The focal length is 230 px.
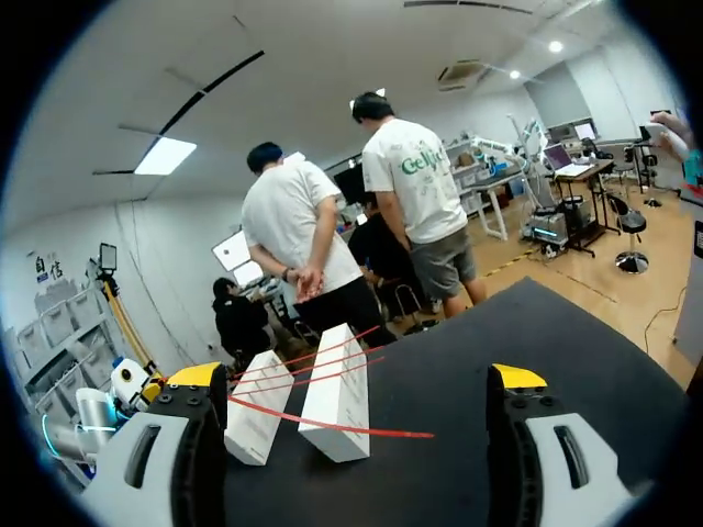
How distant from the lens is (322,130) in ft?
11.184

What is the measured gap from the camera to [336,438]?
0.845 ft

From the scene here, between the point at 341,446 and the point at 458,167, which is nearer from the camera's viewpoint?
the point at 341,446

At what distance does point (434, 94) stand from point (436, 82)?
0.570m

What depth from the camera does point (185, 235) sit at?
9.096 feet

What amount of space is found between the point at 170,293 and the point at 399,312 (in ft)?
8.833

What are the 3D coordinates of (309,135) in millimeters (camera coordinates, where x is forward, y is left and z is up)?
(3414, 824, 2258)

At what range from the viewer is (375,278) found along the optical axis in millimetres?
1405

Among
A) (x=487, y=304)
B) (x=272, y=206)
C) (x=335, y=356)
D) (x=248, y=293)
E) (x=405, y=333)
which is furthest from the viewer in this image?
(x=248, y=293)

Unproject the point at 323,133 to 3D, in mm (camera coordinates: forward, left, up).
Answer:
(3577, 606, 2393)

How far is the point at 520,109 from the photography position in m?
3.201

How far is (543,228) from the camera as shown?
1.824m

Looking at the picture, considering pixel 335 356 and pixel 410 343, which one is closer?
pixel 335 356

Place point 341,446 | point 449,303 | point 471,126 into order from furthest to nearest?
point 471,126
point 449,303
point 341,446

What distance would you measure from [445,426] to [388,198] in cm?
94.8

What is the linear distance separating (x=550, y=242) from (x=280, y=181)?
2429 mm

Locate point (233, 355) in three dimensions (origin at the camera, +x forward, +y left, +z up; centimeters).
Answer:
(162.0, 102.6, -71.6)

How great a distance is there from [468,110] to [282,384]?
5.171 meters

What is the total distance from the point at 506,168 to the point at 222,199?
16.735ft

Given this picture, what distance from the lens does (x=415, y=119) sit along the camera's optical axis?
370.3cm

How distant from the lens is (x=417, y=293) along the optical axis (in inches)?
56.40

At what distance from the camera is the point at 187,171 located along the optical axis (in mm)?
2364

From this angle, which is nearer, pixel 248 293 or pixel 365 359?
pixel 365 359
